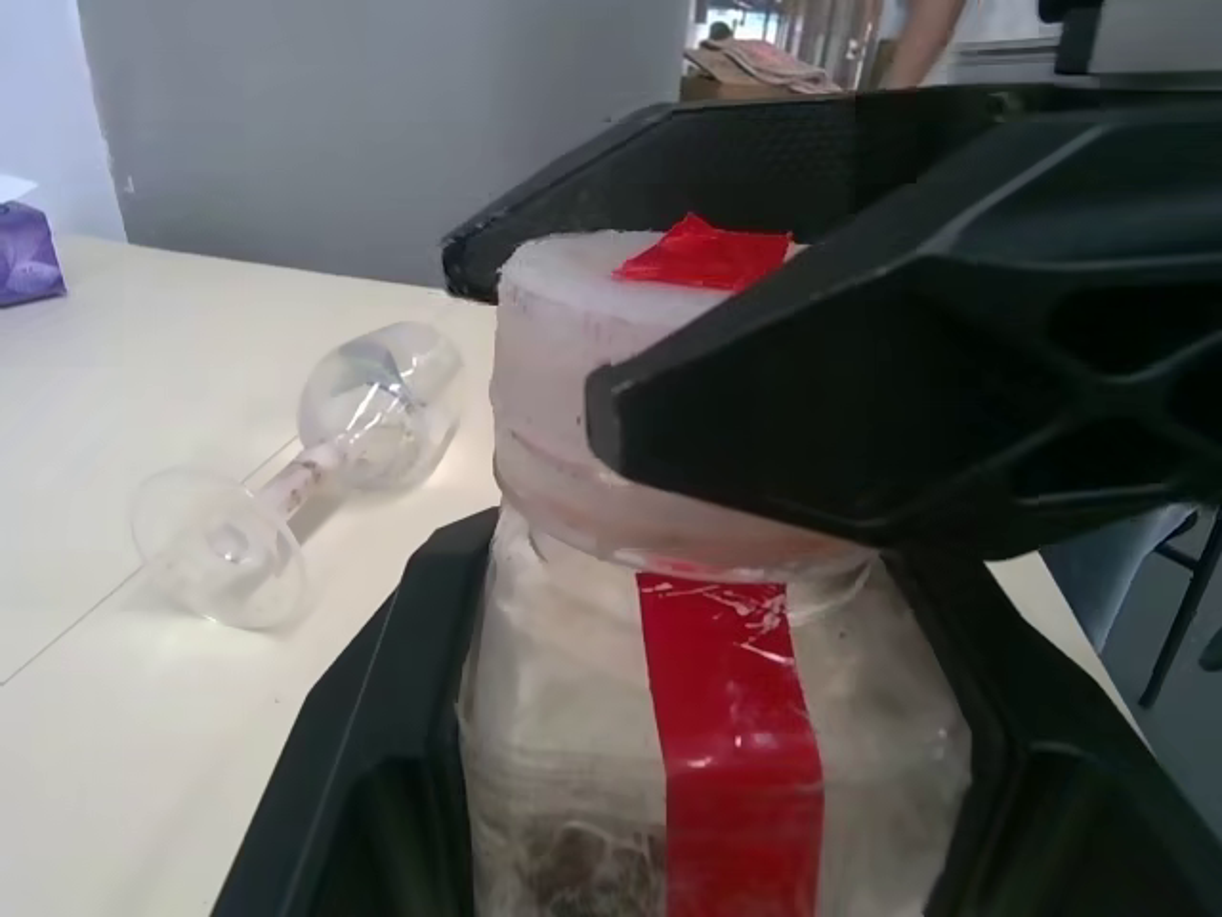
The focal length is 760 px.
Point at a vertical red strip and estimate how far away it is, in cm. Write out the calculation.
Position in the image: (739, 749)
Endpoints: (664, 750), (814, 737)
Size in pixels = sqrt((814 - 664)^2 + (750 - 737)^2) = 151 px
Actual size ≈ 1.2 cm
Depth = focal length * actual size / size in pixels = 760 * 1.2 / 151 = 6.0 cm
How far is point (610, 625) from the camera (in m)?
0.07
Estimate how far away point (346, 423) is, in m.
0.38
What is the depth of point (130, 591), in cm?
30.0
